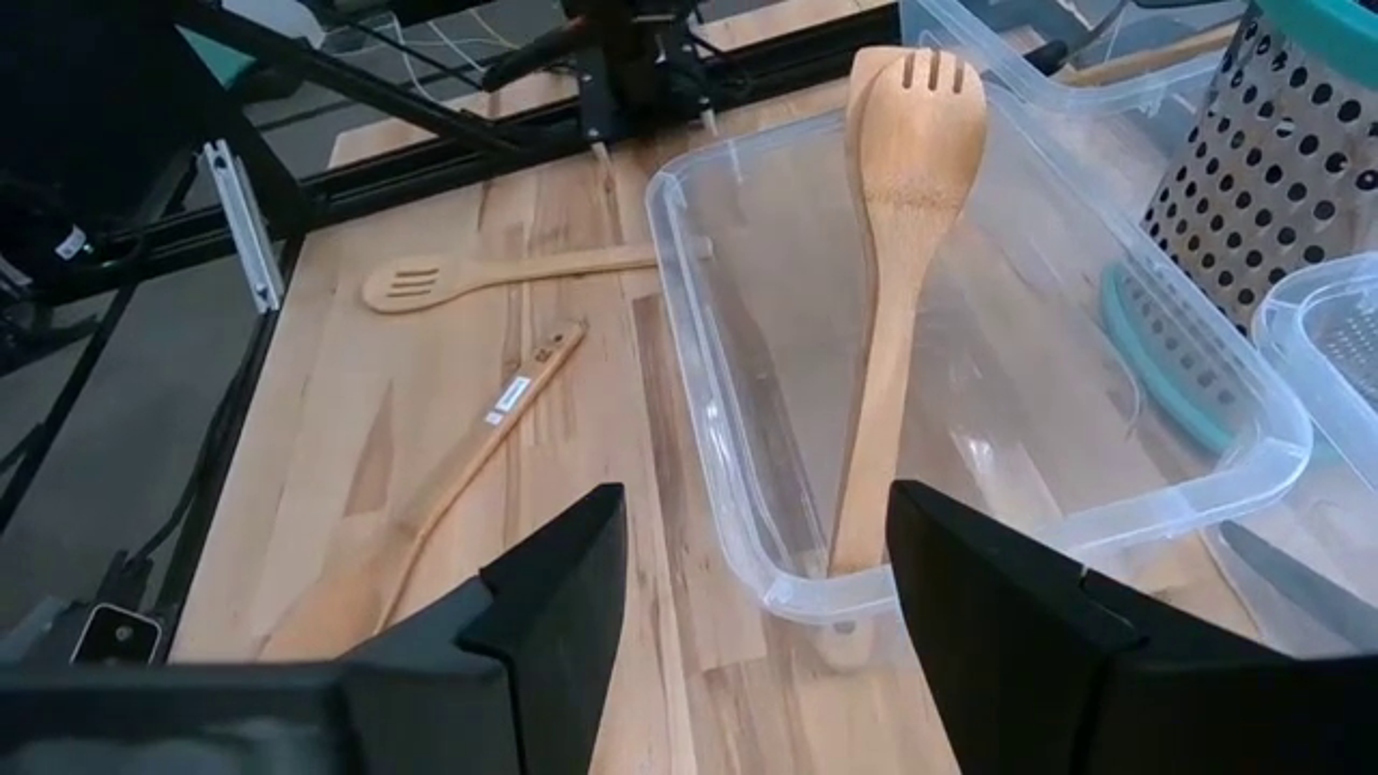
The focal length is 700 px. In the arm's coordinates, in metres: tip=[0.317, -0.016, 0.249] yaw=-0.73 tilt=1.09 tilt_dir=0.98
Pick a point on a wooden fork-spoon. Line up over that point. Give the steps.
Wooden fork-spoon: at (894, 280)
Spot straight below the gripper: below the image
Error right in the image: about 0.048 m
Error up in the image: about 0.201 m
Image right, in the arm's axes = (cos(yaw), sin(yaw)) = (cos(-0.73), sin(-0.73)) = (0.745, -0.667)
Image up, in the arm's axes = (-sin(yaw), cos(yaw)) = (0.667, 0.745)
Move = error right * image right + error up * image up = 0.048 * (0.745, -0.667) + 0.201 * (0.667, 0.745) = (0.170, 0.118) m
Goal = tip + move = (0.317, -0.016) + (0.170, 0.118) = (0.487, 0.102) m
Length of the move = sqrt(0.170^2 + 0.118^2) = 0.207 m
Lined up already (within 0.02 m)? 0.207 >= 0.02, so no
